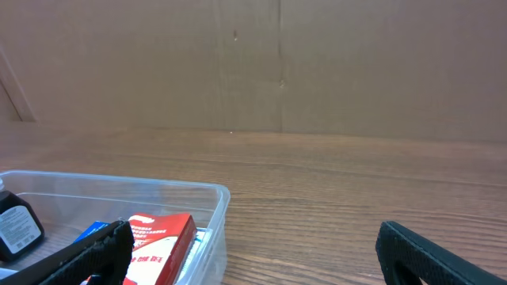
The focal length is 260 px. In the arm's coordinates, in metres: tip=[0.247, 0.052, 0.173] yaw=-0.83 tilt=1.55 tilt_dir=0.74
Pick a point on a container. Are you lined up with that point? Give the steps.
Container: at (74, 199)
Going straight down, the gripper lands: below the image
Error right in the image ≈ -0.245 m
Error up in the image ≈ 0.202 m
Image right, in the arm's axes = (cos(yaw), sin(yaw)) = (cos(-0.83), sin(-0.83)) = (0.675, -0.738)
Image up, in the arm's axes = (-sin(yaw), cos(yaw)) = (0.738, 0.675)
Move = error right · image right + error up · image up = -0.245 · (0.675, -0.738) + 0.202 · (0.738, 0.675) = (-0.016, 0.317) m
Target = tip + move = (0.247, 0.052) + (-0.016, 0.317) = (0.231, 0.369) m
Length of the move = √((-0.016)² + 0.317²) = 0.317 m
Lined up (within 0.02 m)? 0.317 ≥ 0.02, so no
